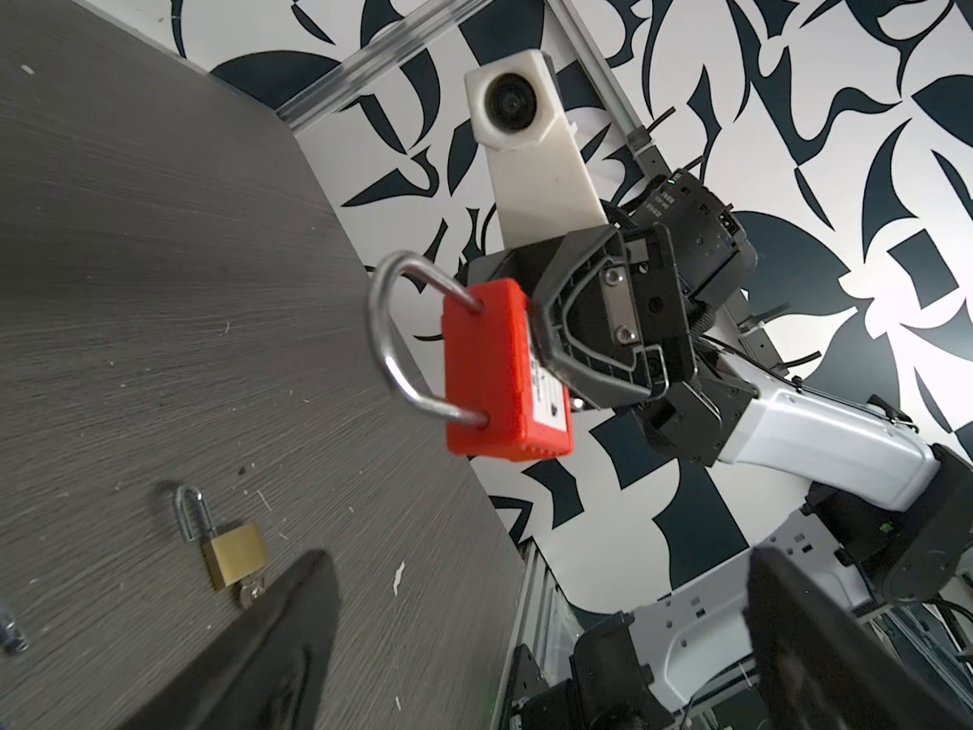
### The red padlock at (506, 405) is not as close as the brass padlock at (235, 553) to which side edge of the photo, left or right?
Left

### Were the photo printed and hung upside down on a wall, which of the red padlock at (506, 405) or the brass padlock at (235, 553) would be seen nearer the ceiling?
The brass padlock

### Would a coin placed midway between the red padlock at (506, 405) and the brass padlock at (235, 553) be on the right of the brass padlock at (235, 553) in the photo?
Yes

